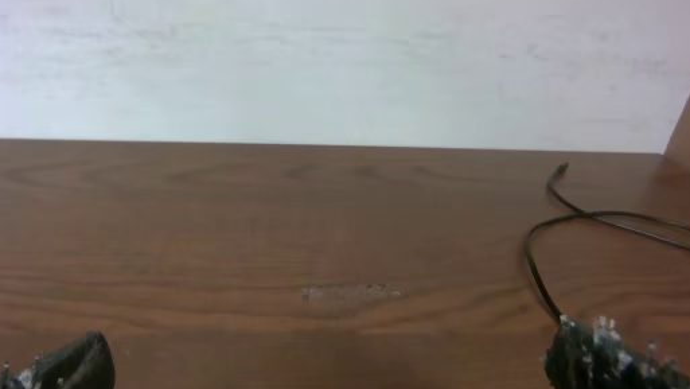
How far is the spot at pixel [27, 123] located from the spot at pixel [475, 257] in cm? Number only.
59
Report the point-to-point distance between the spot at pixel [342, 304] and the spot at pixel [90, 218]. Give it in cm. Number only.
27
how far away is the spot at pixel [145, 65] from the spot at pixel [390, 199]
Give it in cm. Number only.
35
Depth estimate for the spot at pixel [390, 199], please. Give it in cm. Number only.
50
